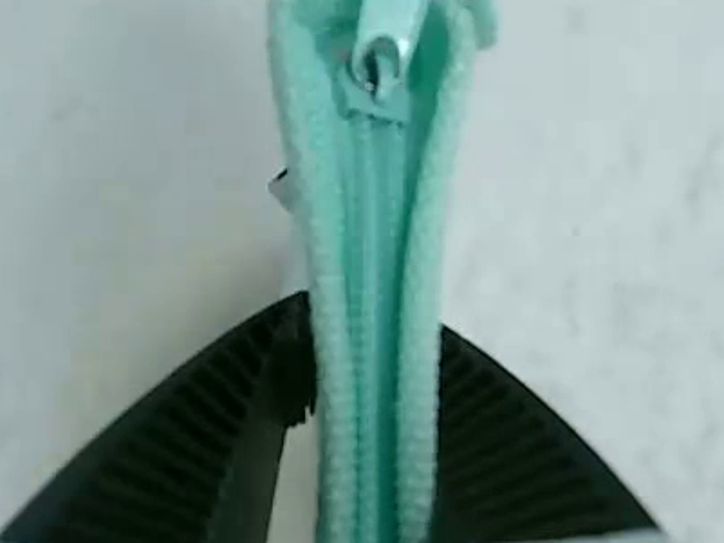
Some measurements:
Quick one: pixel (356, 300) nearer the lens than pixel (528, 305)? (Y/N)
Y
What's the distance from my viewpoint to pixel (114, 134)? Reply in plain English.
The camera depth at pixel (114, 134) is 315 millimetres.
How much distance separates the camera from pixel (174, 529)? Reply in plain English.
Pixel (174, 529) sits 88 millimetres from the camera.
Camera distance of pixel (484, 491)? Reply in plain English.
The range from the camera to pixel (484, 491) is 96 millimetres.
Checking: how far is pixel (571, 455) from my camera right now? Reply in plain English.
Pixel (571, 455) has a depth from the camera of 100 millimetres.
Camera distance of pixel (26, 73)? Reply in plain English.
Relative to the camera, pixel (26, 73) sits at a depth of 325 millimetres.
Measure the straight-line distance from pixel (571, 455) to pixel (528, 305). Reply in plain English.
As the crow flies, pixel (571, 455) to pixel (528, 305) is 183 millimetres.
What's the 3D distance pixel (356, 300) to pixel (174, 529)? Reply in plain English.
The distance separating pixel (356, 300) and pixel (174, 529) is roughly 44 millimetres.
